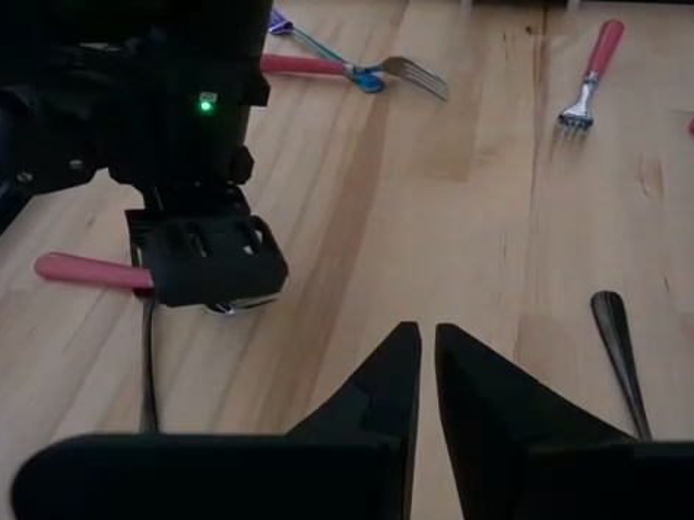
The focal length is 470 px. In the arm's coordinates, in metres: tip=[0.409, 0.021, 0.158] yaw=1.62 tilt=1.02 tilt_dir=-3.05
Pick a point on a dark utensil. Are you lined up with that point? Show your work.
Dark utensil: at (608, 306)
Going straight down, the gripper lands at: (434, 505)
Gap right in the picture ~ 0.111 m
Gap up in the picture ~ 0.107 m
Picture right, in the arm's axes = (cos(yaw), sin(yaw)) = (cos(1.62), sin(1.62)) = (-0.049, 0.999)
Picture up, in the arm's axes = (-sin(yaw), cos(yaw)) = (-0.999, -0.049)
Move = gap right * picture right + gap up * picture up = 0.111 * (-0.049, 0.999) + 0.107 * (-0.999, -0.049) = (-0.112, 0.106) m
Goal = tip + move = (0.409, 0.021) + (-0.112, 0.106) = (0.297, 0.127) m
Length of the move = sqrt((-0.112)**2 + 0.106**2) = 0.154 m
Lined up (within 0.02 m)? 0.154 >= 0.02, so no
